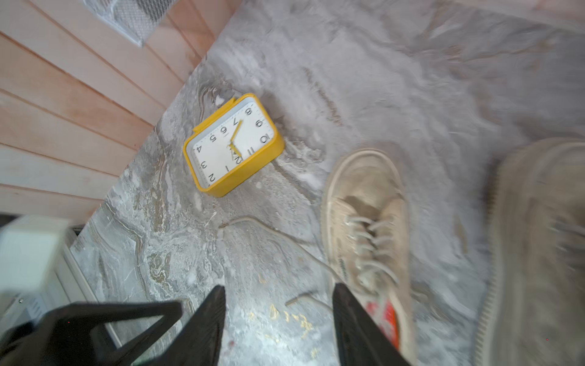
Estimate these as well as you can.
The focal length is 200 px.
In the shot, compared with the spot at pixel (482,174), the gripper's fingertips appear lower.
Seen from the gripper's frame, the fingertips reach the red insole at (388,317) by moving 9.9 cm right, 10.3 cm down and 5.5 cm forward.
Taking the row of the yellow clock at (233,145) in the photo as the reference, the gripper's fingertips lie below it.
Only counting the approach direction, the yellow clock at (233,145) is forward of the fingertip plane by 24.4 cm.
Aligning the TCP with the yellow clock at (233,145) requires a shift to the left.
